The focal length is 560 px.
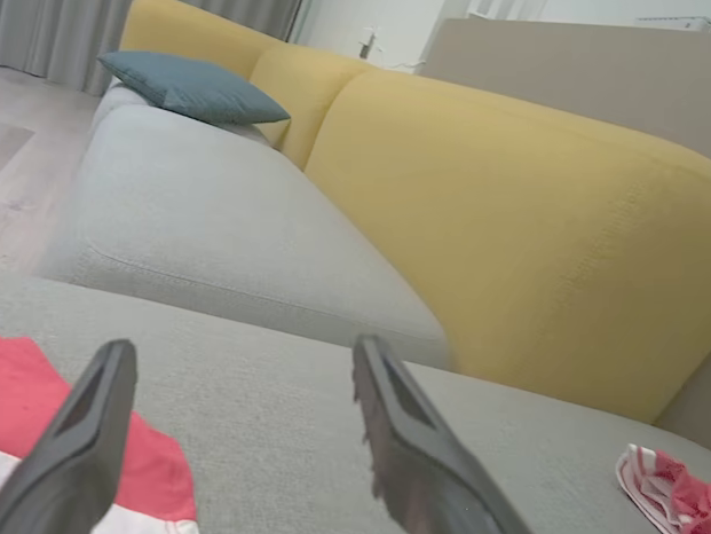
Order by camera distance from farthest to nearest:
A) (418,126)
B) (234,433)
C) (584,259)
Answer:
1. (418,126)
2. (584,259)
3. (234,433)

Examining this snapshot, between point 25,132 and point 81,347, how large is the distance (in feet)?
7.009

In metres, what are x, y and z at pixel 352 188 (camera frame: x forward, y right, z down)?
(1.383, -0.012, -0.187)

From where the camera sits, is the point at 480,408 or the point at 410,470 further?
the point at 480,408

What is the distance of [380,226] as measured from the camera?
1.200 metres

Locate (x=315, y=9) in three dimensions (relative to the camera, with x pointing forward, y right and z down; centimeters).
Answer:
(329.4, -23.6, -146.3)

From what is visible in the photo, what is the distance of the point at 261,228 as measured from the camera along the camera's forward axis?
2.646 ft

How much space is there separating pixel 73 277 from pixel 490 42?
1418 millimetres

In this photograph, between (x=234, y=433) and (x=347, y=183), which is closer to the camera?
(x=234, y=433)

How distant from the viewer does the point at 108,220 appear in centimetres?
67.0

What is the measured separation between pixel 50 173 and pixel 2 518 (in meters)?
1.997

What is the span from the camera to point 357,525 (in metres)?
0.307

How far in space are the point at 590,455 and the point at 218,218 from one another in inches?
20.73

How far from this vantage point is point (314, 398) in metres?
0.413

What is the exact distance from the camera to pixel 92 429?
0.235ft

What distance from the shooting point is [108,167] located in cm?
86.7

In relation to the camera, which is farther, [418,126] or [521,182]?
[418,126]

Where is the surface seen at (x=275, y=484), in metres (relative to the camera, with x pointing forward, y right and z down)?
(0.307, -0.044, 0.123)

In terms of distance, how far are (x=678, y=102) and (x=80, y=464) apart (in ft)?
4.001

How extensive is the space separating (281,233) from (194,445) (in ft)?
1.775

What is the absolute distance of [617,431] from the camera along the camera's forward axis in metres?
0.653

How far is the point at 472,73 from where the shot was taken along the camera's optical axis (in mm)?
1714

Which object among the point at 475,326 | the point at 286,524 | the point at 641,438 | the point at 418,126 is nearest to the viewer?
the point at 286,524
